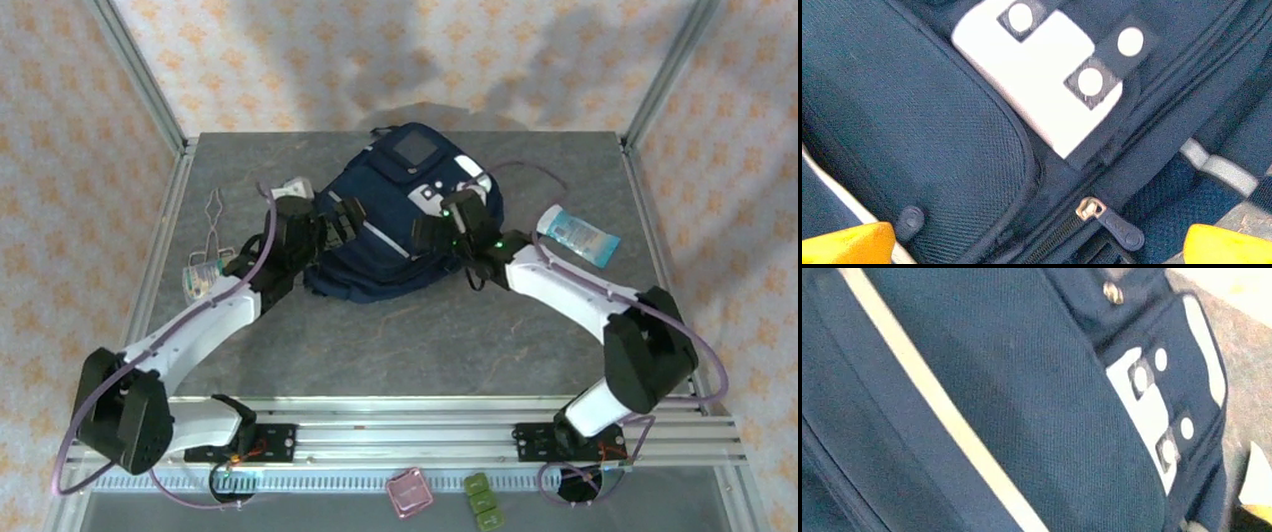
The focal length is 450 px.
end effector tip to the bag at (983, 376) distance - 135 millimetres
